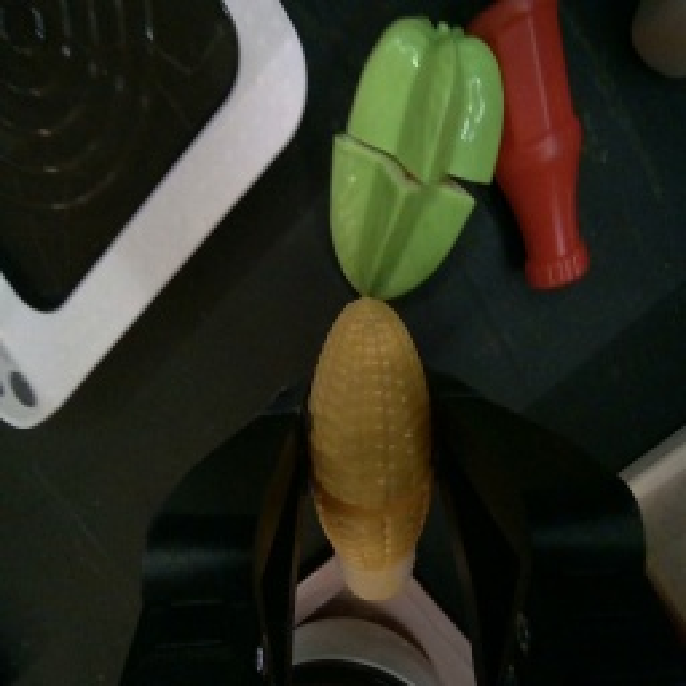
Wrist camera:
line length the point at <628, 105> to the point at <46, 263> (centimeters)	21.5
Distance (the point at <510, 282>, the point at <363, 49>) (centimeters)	8.3
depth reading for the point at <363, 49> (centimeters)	14.1
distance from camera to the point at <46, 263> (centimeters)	15.6
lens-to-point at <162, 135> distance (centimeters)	14.2
